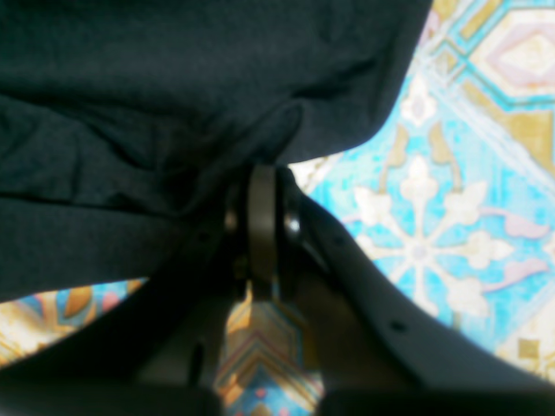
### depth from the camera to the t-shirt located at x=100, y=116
0.11 m

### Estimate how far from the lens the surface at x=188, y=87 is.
0.11 m

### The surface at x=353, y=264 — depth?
0.07 m

